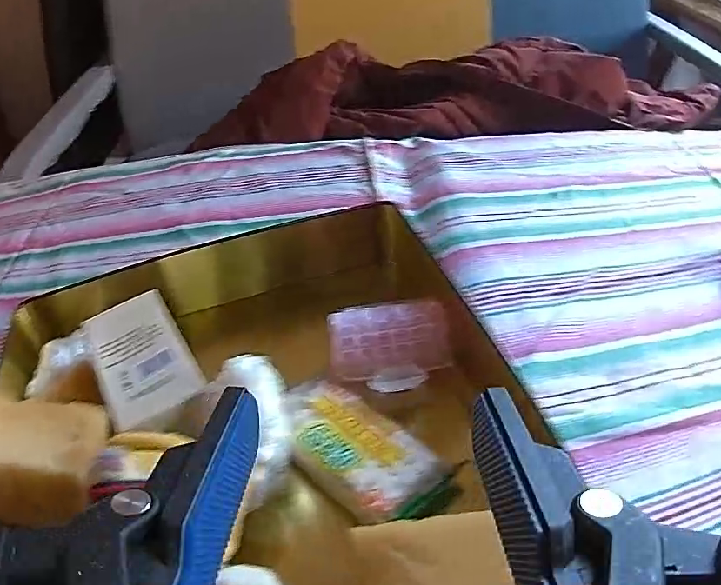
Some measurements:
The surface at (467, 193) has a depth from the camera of 445 mm.
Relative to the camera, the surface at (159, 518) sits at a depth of 76 mm.
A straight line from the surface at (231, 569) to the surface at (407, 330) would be 157 mm long.
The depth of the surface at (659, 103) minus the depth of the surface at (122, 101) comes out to -344 mm.
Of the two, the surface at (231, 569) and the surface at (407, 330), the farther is the surface at (407, 330).
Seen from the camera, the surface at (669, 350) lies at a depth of 305 mm.
